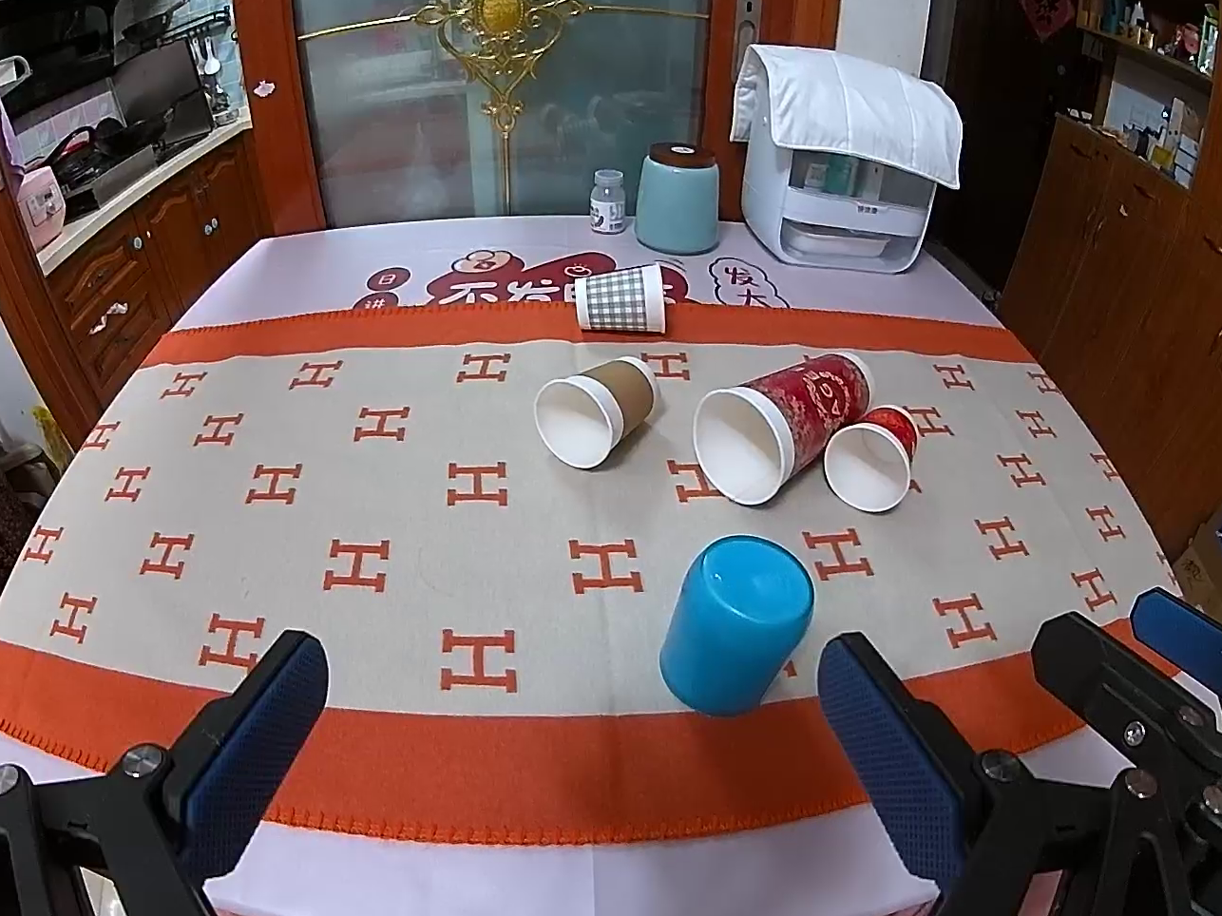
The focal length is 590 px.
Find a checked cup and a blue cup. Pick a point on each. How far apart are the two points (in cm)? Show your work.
Checked cup: at (622, 296), depth ≈ 55.1 cm
Blue cup: at (736, 627), depth ≈ 26.0 cm
Gap in the image plane ≈ 24.5 cm
Depth gap = 55.1 - 26.0 = 29.1 cm
Total distance = √(gap in the image plane² + depth gap²) = √(24.5² + 29.1²) = 38.0 cm
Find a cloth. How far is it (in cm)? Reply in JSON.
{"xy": [854, 110], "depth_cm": 55.0}
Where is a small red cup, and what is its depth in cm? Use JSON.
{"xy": [872, 458], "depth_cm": 40.9}
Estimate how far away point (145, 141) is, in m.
1.427
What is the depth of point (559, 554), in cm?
40.3
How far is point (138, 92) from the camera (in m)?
1.492
